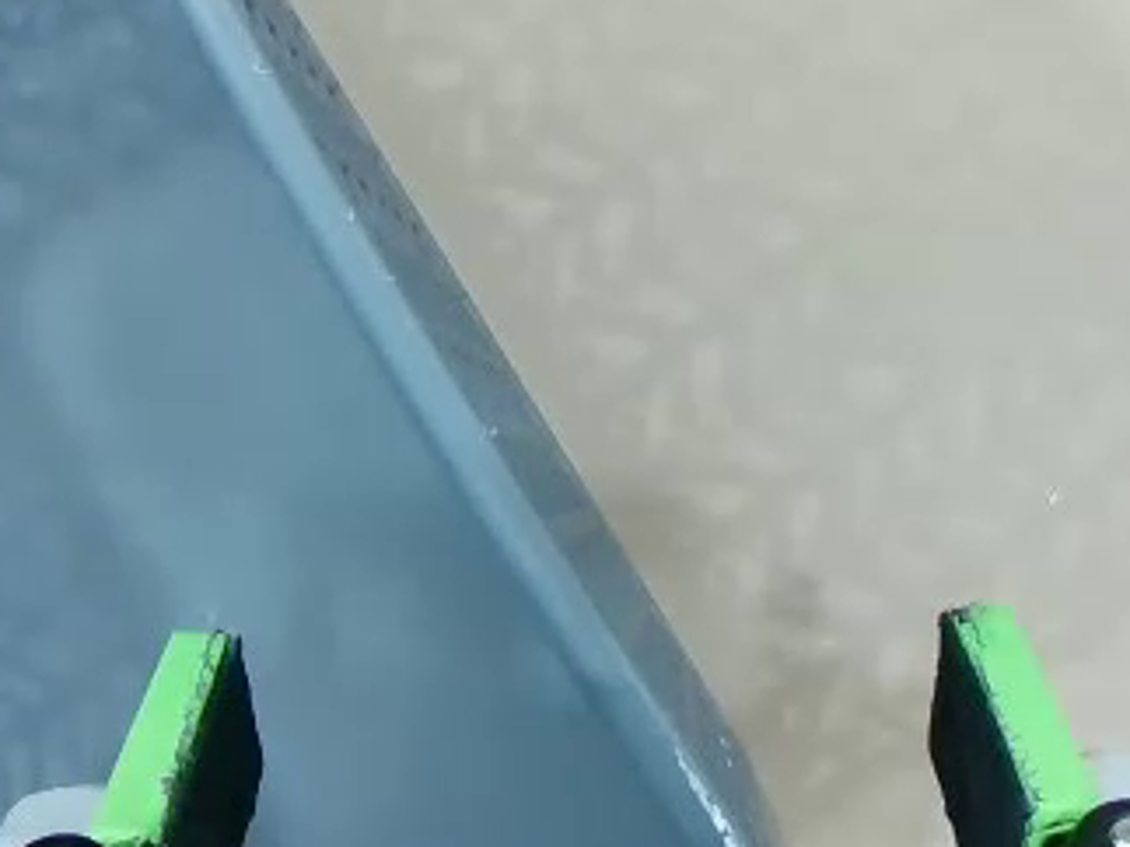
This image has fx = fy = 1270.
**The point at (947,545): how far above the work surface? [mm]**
About 0 mm

